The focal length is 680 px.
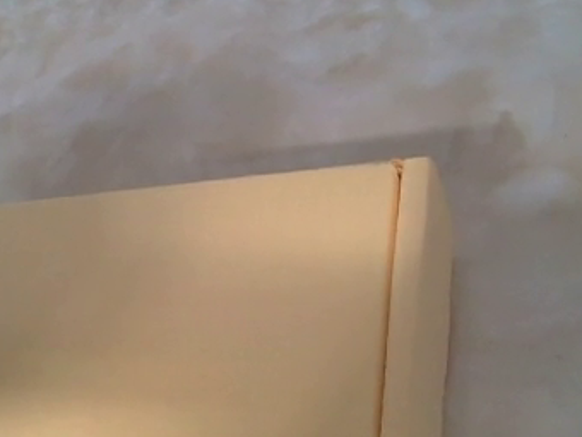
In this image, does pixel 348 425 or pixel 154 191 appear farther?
pixel 154 191

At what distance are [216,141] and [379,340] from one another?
119 mm

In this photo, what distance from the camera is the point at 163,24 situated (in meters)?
0.266

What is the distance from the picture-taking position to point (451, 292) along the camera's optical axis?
171 mm

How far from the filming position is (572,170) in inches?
7.01

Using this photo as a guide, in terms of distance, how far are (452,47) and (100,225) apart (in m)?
0.118

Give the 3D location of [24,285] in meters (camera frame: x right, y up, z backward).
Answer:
(-0.067, -0.017, -0.163)

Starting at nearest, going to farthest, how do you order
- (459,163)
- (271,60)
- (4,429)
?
(4,429), (459,163), (271,60)

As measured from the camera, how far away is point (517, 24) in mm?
207

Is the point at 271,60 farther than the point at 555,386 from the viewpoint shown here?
Yes

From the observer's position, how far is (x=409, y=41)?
0.218m

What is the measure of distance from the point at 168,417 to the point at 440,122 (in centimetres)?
11.6

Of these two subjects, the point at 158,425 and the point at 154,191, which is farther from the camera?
the point at 154,191

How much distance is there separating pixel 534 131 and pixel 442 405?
0.079m

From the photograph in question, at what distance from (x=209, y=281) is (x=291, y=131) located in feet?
0.277

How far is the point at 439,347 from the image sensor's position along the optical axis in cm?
14.9

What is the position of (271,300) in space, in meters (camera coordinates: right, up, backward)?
(-0.004, -0.017, -0.136)

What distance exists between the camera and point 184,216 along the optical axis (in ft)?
0.515

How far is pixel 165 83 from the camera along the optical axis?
248 mm

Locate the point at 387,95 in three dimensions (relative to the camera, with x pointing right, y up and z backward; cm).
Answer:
(2.9, 3.7, -21.0)

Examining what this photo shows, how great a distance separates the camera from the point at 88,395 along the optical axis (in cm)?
14.0

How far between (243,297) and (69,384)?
44 mm

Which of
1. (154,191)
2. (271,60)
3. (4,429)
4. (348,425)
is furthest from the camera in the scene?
(271,60)
